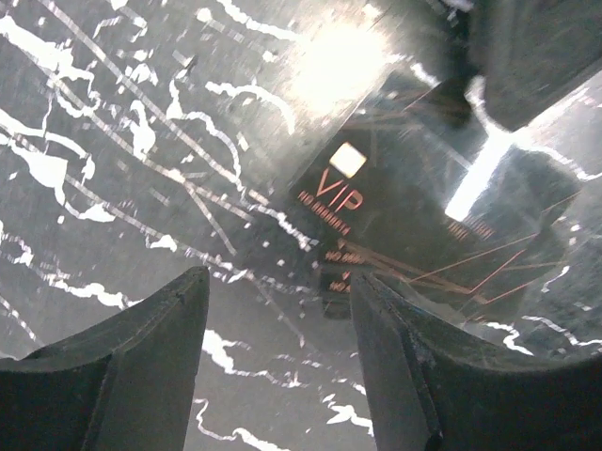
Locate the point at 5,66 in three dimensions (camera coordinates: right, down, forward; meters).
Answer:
(-0.129, -0.070, 0.170)

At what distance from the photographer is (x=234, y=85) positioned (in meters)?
0.166

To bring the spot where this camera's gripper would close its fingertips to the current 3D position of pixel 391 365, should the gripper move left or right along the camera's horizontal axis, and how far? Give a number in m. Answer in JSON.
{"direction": "right", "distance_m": 0.030}

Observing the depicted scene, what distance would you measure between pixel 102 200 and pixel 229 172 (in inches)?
2.40

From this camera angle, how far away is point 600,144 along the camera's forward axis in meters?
0.160

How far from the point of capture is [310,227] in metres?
0.175

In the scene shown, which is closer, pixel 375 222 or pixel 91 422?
pixel 91 422

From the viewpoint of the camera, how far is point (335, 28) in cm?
15.9

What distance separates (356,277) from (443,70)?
0.088 meters

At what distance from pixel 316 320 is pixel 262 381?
0.041 meters

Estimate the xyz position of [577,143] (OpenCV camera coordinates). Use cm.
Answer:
(10.7, -3.2, 16.1)

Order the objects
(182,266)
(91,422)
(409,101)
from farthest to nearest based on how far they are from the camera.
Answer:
(182,266)
(409,101)
(91,422)

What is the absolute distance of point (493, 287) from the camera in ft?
0.560

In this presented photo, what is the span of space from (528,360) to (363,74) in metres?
0.124

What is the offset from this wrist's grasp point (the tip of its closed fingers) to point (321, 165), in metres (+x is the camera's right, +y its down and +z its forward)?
(0.017, -0.044, 0.020)

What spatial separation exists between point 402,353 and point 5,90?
7.69 inches

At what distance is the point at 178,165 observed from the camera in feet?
0.570

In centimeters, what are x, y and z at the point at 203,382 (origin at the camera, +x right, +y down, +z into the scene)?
(-4.7, 7.7, 19.4)

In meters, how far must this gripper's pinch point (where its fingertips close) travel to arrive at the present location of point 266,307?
0.040

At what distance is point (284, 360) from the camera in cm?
18.9

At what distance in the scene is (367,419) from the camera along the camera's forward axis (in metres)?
0.192

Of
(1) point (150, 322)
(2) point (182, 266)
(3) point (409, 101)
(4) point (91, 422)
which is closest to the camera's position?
(4) point (91, 422)

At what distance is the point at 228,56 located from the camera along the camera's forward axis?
163 mm

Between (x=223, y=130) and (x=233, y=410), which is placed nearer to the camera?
(x=223, y=130)

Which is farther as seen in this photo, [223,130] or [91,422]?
[223,130]

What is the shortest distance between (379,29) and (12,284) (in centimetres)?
20.4

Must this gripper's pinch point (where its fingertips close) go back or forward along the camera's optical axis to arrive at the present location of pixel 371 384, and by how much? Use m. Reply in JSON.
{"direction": "back", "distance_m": 0.034}
